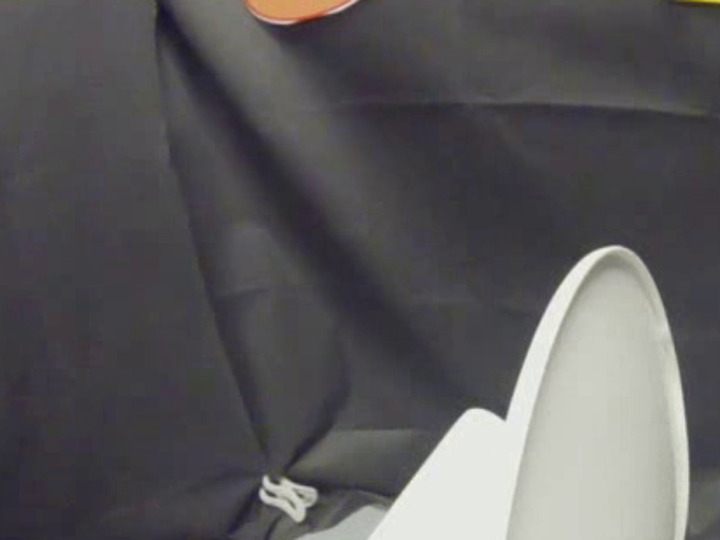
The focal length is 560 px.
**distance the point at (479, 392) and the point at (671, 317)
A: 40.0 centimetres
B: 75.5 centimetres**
A

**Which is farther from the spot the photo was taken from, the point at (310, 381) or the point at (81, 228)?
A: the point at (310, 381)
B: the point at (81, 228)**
A

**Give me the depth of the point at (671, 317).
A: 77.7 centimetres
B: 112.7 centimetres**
A

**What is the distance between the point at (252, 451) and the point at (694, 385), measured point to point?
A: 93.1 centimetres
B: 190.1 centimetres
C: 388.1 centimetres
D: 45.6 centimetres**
A

